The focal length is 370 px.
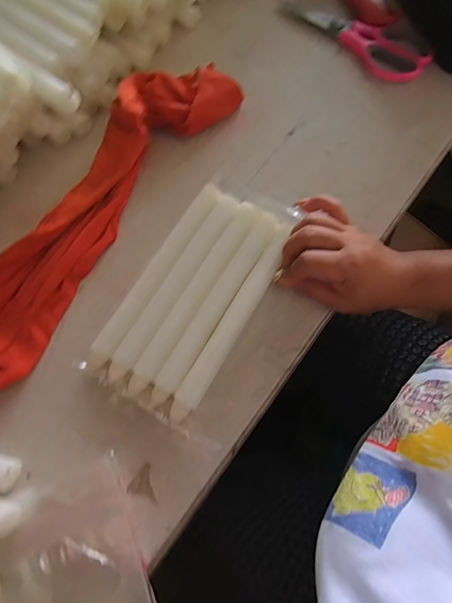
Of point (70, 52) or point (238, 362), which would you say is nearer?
point (238, 362)

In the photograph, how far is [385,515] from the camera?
220 mm

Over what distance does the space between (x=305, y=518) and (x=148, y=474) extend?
235 millimetres

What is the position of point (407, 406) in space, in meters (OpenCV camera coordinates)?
(0.132, 0.076, 0.258)

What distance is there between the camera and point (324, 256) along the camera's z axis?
11.65 inches

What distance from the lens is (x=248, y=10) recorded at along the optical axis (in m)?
0.474

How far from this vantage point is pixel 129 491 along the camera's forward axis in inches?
12.13

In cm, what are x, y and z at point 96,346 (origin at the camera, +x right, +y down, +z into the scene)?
(-11.3, 4.0, 33.0)

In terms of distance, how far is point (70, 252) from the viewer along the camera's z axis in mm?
373

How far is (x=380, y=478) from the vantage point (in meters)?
0.245

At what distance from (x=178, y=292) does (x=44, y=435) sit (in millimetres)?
168

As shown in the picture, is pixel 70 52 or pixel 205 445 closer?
pixel 205 445

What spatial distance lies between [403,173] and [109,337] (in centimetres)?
34.2

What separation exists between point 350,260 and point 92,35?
0.347 metres

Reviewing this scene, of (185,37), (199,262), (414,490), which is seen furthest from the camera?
(185,37)

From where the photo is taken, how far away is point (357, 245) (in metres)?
0.299

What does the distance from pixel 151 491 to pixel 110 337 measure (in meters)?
0.134

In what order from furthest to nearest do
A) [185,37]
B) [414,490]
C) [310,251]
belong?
[185,37] → [310,251] → [414,490]

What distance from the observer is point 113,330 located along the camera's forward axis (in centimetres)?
33.7

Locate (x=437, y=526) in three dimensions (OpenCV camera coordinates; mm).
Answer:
(118, 125, 199)

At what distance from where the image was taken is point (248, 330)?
0.333 metres

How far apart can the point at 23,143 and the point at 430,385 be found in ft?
1.568

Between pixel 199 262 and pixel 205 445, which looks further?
pixel 199 262
